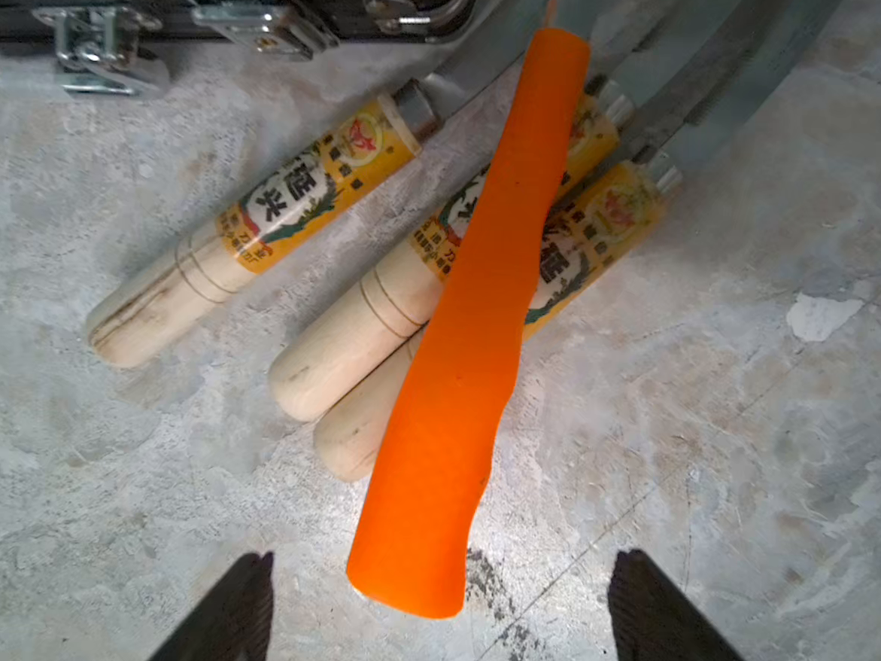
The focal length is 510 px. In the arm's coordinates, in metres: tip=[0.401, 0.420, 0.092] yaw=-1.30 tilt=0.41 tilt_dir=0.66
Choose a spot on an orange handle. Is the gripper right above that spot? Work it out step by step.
Orange handle: at (435, 457)
Where the gripper would land: (458, 485)
Gap right in the picture ≈ -0.005 m
Gap up in the picture ≈ 0.007 m
Picture right, in the arm's axes = (cos(yaw), sin(yaw)) = (cos(-1.30), sin(-1.30)) = (0.267, -0.964)
Picture up, in the arm's axes = (-sin(yaw), cos(yaw)) = (0.964, 0.267)
Move = gap right × picture right + gap up × picture up = -0.005 × (0.267, -0.964) + 0.007 × (0.964, 0.267) = (0.005, 0.007) m
Goal = tip + move = (0.401, 0.420) + (0.005, 0.007) = (0.406, 0.427) m
Distance to move = √(0.005² + 0.007²) = 0.009 m
Lined up (within 0.02 m)? 0.009 < 0.02, so yes
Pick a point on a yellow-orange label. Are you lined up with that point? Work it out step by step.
Yellow-orange label: at (340, 169)
Where the gripper would land: (458, 485)
Gap right in the picture ≈ -0.039 m
Gap up in the picture ≈ 0.078 m
Picture right, in the arm's axes = (cos(yaw), sin(yaw)) = (cos(-1.30), sin(-1.30)) = (0.267, -0.964)
Picture up, in the arm's axes = (-sin(yaw), cos(yaw)) = (0.964, 0.267)
Move = gap right × picture right + gap up × picture up = -0.039 × (0.267, -0.964) + 0.078 × (0.964, 0.267) = (0.065, 0.058) m
Goal = tip + move = (0.401, 0.420) + (0.065, 0.058) = (0.466, 0.478) m
Distance to move = √(0.065² + 0.058²) = 0.087 m
Lined up (within 0.02 m)? 0.087 ≥ 0.02, so no
